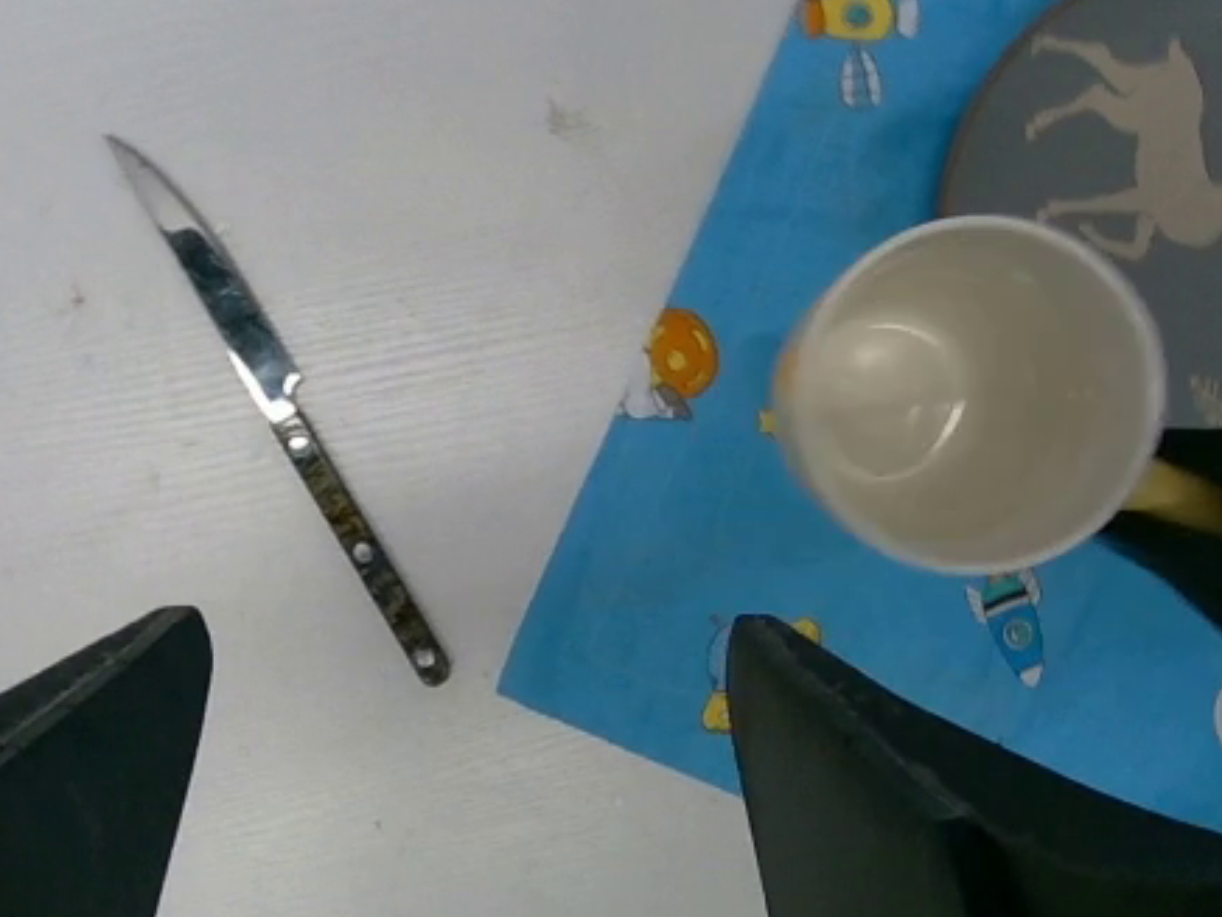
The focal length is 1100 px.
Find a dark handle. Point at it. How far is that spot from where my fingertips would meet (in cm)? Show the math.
Where the fingertips would meet: at (467, 630), depth ≈ 14.9 cm
Dark handle: at (298, 433), depth ≈ 40.4 cm
Ahead = object depth - fingertip depth = 40.4 - 14.9 = 25.5 cm
Right of the fingertips ≈ -7.2 cm
Down from the fingertips ≈ -4.4 cm
Total distance = √(ahead² + right² + down²) = √(25.5² + (-7.2)² + (-4.4)²) = 26.9 cm
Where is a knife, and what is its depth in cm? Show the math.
Location: (267, 368)
Edges: (146, 157), (444, 678)
Size in the image = √((444 - 146)² + (678 - 157)²) = 600 px
Physical size ≈ 22.0 cm
Depth = focal length × physical size / size in the image = 1100 × 22.0 / 600 = 40.3 cm
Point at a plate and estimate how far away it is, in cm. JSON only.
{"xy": [1200, 116], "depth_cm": 40.7}
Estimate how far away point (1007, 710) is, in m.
0.426
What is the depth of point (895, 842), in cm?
8.6
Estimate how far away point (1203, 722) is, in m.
0.430
